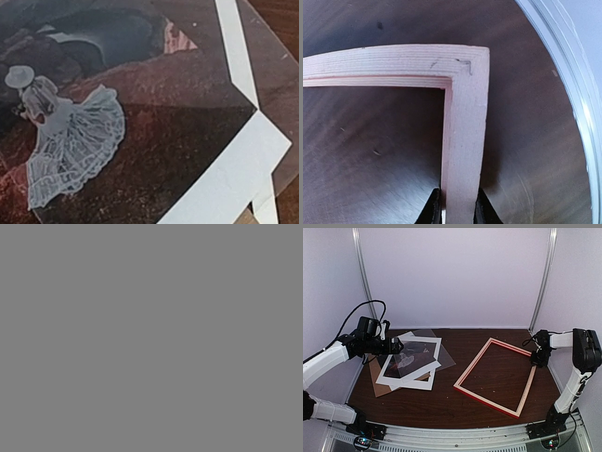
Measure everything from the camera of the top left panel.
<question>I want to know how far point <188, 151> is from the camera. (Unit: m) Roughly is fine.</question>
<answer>roughly 0.31 m</answer>
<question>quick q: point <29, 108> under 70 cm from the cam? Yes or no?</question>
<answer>yes</answer>
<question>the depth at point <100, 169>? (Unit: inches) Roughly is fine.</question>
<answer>roughly 11 in</answer>
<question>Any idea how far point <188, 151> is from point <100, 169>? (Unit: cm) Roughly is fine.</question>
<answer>roughly 8 cm</answer>
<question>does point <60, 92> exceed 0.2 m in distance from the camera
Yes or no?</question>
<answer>yes</answer>
